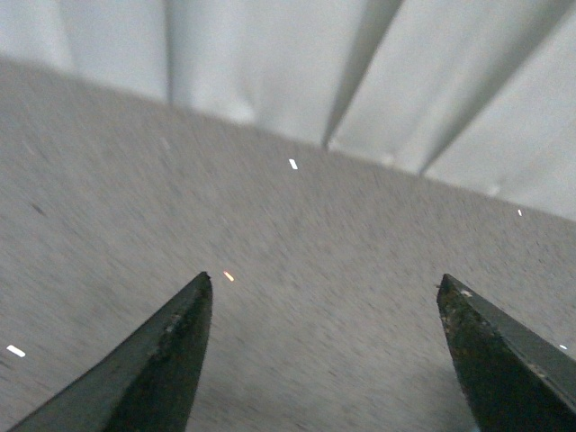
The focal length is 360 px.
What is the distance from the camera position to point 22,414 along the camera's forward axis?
0.698 ft

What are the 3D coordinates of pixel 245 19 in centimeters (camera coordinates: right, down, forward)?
(-4.0, -19.0, 33.6)

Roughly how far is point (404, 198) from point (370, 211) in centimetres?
5.7

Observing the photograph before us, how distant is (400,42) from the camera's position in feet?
1.017

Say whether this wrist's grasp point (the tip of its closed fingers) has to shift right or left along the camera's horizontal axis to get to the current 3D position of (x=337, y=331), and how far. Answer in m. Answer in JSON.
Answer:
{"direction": "right", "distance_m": 0.033}

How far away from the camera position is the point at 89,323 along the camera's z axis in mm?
251

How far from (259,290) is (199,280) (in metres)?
0.213

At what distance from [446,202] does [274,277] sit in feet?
0.829

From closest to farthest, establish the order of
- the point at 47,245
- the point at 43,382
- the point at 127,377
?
the point at 127,377 < the point at 43,382 < the point at 47,245

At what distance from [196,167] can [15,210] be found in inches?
6.13

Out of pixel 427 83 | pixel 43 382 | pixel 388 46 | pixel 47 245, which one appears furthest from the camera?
pixel 427 83

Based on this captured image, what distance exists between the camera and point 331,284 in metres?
0.325

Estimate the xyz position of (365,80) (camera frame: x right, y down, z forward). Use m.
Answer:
(0.075, -0.135, 0.342)

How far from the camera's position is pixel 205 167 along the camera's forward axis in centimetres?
36.8

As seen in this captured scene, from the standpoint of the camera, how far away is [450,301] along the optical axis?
9.3 centimetres

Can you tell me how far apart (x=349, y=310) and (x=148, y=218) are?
0.194 meters

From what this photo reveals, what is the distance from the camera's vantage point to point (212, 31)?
0.354 meters

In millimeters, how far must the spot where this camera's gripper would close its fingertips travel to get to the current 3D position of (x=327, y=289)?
224

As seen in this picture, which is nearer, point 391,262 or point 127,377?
point 127,377

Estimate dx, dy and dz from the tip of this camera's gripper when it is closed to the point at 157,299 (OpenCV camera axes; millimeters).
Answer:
(-109, 38, 173)

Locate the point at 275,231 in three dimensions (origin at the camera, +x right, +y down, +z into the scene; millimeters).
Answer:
(-11, 10, 344)

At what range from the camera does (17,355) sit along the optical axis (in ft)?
0.752

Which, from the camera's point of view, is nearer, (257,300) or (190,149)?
(257,300)

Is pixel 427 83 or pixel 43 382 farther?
pixel 427 83

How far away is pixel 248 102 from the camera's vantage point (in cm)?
40.2

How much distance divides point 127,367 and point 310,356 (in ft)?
0.767

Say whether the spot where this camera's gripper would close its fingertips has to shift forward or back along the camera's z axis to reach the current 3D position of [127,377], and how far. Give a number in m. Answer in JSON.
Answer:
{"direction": "back", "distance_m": 0.039}
